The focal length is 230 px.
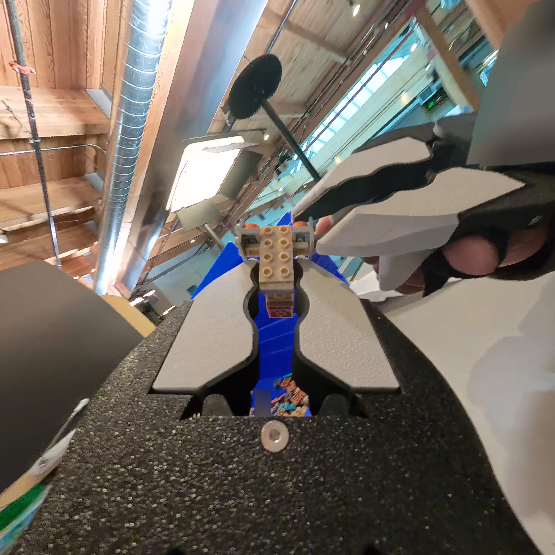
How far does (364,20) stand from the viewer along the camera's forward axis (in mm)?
4256

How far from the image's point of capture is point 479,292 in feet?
0.982

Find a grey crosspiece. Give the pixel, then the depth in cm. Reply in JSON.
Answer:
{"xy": [249, 240], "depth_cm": 12.9}

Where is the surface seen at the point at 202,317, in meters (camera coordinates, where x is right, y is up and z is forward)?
(-0.027, -0.015, 0.085)

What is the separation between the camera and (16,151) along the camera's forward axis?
239.2cm

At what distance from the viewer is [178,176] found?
0.632 metres

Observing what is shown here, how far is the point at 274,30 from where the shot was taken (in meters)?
2.849

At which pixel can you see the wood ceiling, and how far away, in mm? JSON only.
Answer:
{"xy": [54, 114], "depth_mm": 2068}

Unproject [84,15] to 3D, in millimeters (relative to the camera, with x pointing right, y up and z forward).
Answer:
(-1559, 2115, 1879)

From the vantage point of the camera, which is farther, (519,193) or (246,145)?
(246,145)

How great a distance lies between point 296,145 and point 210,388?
1681 mm

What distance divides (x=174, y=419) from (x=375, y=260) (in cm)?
16.4

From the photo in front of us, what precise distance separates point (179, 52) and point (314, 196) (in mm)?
2809

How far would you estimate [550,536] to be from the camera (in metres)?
0.120

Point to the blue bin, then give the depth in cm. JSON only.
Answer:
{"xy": [275, 342], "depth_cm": 42.8}

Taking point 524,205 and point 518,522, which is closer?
point 518,522

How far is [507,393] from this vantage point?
187mm

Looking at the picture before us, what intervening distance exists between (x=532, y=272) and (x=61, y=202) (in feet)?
13.514

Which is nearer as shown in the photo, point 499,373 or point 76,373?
point 499,373

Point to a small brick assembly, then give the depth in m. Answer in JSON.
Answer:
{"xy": [275, 258], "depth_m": 0.120}

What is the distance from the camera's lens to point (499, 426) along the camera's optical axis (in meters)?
0.172
